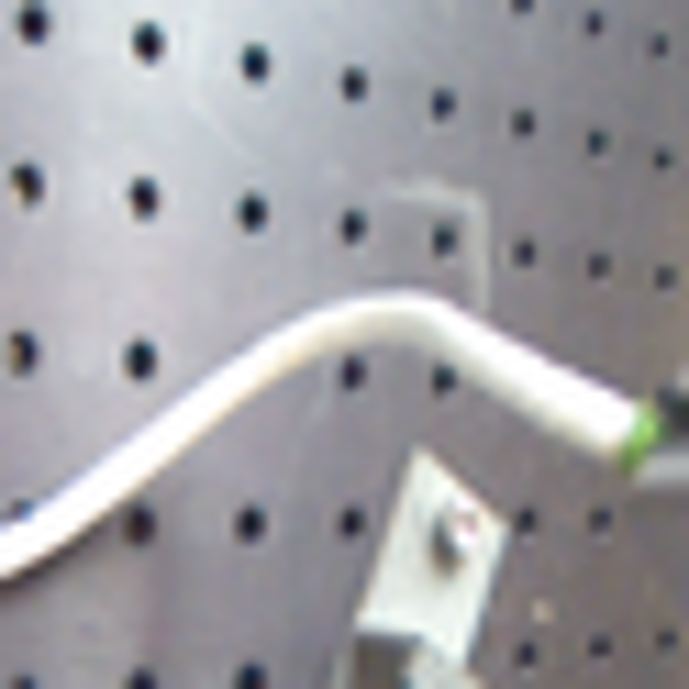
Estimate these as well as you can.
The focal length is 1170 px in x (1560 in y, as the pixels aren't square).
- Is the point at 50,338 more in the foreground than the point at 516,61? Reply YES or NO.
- YES
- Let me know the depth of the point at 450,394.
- around 0.274 meters
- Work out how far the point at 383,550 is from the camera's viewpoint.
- around 0.259 meters
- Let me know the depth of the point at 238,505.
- around 0.243 meters
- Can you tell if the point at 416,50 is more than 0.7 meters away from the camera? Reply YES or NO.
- NO
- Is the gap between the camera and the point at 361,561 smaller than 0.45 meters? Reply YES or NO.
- YES
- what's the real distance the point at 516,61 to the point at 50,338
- around 0.131 meters
